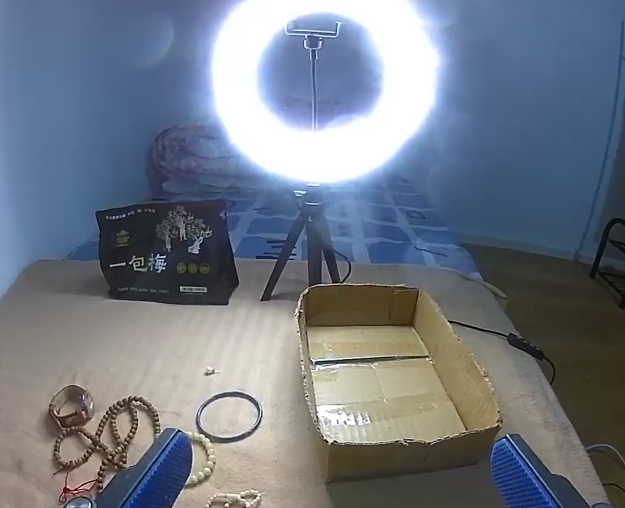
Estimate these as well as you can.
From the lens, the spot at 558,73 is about 56 in away.
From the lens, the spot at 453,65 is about 59 in away.
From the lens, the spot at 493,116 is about 62 in away.
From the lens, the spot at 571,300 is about 53 in away.
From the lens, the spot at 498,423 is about 10 in away.
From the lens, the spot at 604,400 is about 30 in away.
